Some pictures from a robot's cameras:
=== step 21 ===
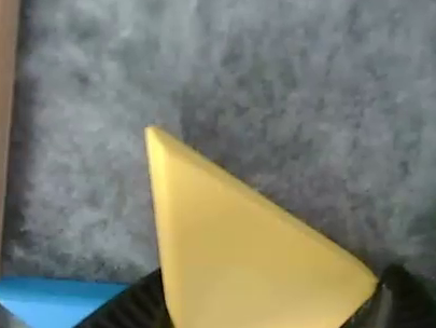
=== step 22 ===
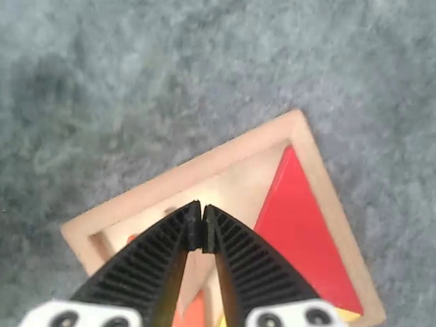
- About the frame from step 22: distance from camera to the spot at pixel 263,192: 0.152 m
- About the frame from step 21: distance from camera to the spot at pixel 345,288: 0.107 m
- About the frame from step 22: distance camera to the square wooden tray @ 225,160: 0.146 m
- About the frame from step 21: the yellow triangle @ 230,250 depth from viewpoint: 0.094 m
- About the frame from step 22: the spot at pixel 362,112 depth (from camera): 0.148 m
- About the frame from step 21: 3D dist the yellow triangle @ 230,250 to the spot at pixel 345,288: 0.031 m
